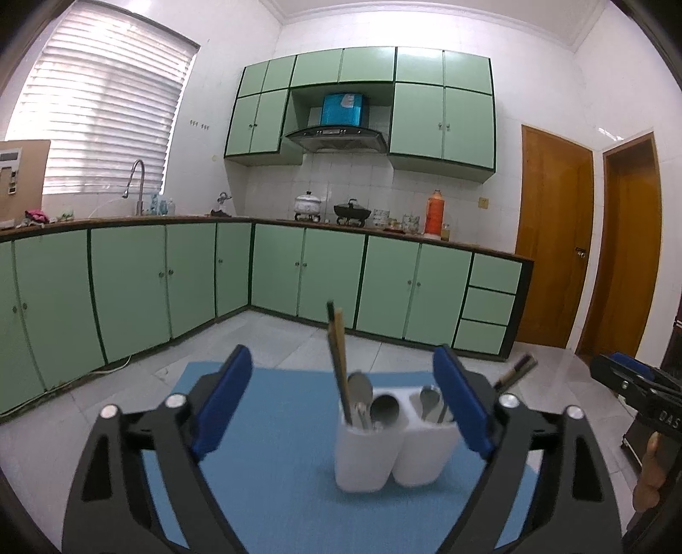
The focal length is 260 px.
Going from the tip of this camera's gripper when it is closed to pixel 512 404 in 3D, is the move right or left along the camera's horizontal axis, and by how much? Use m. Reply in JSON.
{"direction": "right", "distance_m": 0.061}

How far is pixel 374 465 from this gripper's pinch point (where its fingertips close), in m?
0.206

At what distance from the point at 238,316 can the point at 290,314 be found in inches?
17.17

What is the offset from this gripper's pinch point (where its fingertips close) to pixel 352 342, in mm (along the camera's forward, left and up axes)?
(1717, -65, -411)

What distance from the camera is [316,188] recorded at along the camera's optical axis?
240.8cm

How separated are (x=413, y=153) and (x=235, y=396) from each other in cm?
192.2

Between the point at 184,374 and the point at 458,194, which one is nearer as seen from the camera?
the point at 184,374

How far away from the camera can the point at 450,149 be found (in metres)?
1.587

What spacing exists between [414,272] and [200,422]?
1.745 meters

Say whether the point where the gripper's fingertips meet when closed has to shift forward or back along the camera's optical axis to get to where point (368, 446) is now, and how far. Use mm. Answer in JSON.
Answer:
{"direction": "forward", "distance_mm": 98}

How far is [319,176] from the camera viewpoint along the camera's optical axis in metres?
2.382

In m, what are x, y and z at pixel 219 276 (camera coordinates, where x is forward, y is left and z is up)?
(1.748, 0.895, 0.025)

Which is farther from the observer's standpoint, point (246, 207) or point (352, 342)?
point (246, 207)

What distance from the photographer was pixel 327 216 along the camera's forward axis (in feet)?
7.925

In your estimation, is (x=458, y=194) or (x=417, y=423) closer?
(x=417, y=423)

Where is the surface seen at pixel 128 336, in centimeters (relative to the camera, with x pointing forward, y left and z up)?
(103.3, 114.9, -29.9)

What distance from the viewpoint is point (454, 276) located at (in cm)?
164.8

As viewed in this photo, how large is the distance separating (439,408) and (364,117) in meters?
2.355

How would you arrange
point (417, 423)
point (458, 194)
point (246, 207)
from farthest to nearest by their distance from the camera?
point (246, 207)
point (458, 194)
point (417, 423)

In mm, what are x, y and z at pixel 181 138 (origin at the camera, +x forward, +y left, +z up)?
(1612, 1324, 1157)

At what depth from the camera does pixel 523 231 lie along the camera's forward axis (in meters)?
1.918

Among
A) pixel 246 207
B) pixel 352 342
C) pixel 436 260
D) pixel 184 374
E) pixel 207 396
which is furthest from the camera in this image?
pixel 246 207

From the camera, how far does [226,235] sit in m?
1.755

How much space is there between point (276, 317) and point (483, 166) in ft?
6.523

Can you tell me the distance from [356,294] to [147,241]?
55.68 inches

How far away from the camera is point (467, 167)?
1628 millimetres

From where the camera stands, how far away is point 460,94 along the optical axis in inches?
57.56
